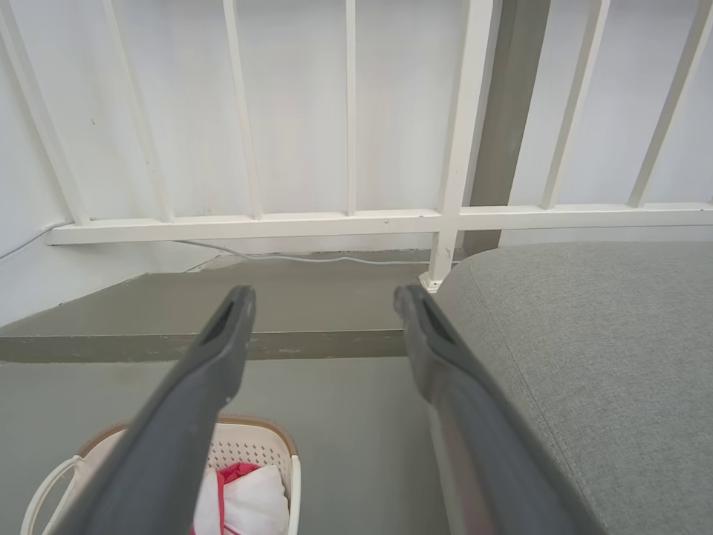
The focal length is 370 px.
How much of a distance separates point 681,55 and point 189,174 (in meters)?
1.047

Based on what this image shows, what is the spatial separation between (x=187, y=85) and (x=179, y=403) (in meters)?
0.951

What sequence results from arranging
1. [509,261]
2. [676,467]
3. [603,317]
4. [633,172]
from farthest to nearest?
1. [633,172]
2. [509,261]
3. [603,317]
4. [676,467]

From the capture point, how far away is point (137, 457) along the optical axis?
0.057 m

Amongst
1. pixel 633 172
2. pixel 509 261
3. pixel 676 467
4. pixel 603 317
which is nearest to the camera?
pixel 676 467

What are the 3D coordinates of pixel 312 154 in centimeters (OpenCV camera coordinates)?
(-11.3, -29.3, 93.5)

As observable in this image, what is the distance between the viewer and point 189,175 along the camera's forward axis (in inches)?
36.16

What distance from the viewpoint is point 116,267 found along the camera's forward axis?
2.809ft

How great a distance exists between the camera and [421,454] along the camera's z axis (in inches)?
22.92

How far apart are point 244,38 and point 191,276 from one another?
0.580m

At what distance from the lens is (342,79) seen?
845mm

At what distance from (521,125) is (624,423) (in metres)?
0.785

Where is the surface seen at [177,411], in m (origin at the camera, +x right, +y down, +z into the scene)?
(-0.034, 0.028, 0.067)

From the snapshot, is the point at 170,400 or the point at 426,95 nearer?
the point at 170,400

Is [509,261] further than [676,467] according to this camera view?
Yes

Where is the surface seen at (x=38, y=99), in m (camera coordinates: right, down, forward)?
(-0.590, -0.314, 0.600)

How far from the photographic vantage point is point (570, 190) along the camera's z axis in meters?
0.848

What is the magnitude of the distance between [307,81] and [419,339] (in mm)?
891

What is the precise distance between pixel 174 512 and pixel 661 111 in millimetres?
1018

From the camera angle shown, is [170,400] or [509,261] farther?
[509,261]

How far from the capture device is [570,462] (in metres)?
0.258

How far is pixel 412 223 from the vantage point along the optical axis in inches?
30.29

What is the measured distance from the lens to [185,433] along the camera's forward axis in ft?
0.216
